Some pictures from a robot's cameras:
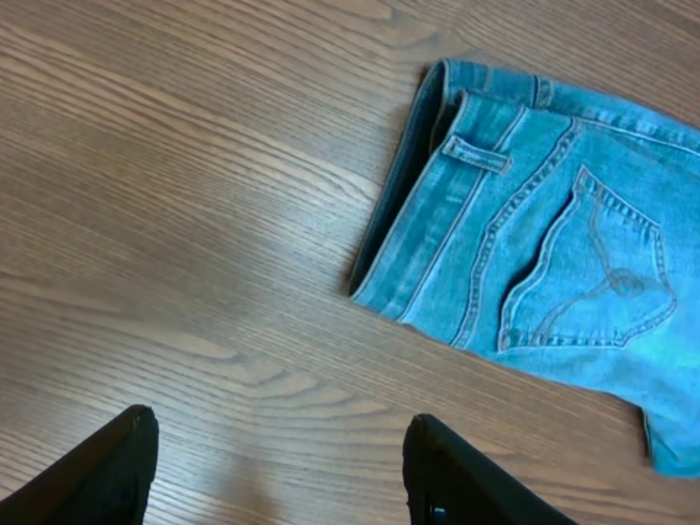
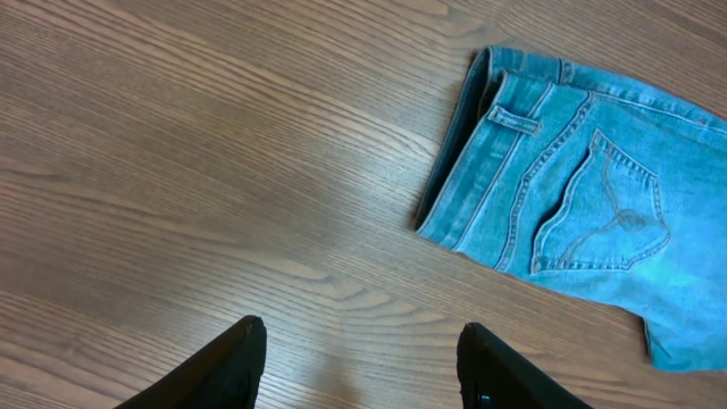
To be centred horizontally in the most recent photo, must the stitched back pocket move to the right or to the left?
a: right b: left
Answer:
b
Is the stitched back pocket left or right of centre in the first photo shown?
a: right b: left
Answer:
a
